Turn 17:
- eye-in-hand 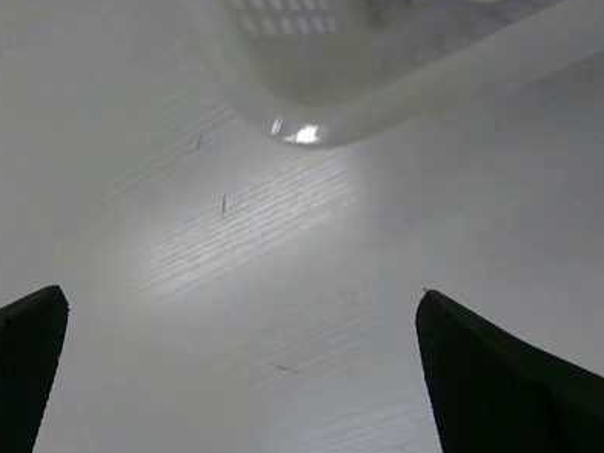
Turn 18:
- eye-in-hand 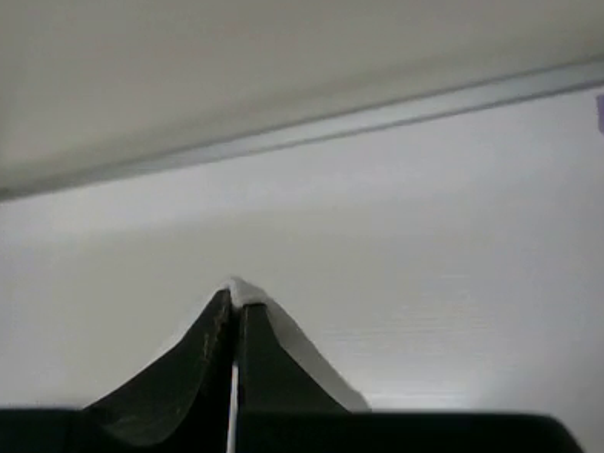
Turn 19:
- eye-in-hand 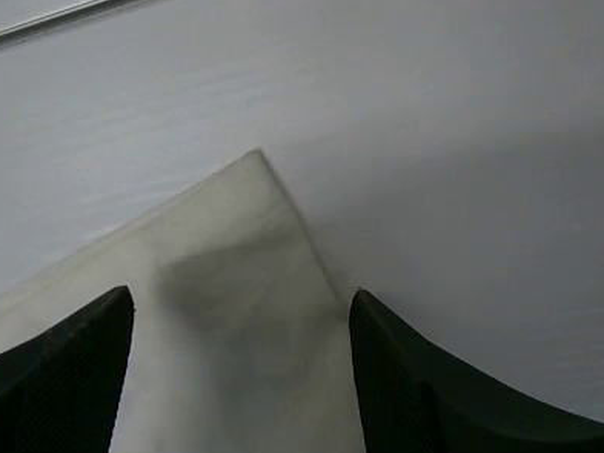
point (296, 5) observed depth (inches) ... 6
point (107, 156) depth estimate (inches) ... 7
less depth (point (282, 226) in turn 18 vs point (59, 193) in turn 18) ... point (282, 226) in turn 18
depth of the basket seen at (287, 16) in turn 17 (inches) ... 9
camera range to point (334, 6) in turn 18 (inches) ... 19
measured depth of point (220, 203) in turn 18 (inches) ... 29
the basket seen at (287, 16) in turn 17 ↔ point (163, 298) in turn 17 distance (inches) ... 7
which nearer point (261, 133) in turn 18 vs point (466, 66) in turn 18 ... point (466, 66) in turn 18
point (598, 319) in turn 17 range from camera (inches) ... 11
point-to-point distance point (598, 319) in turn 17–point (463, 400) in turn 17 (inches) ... 8
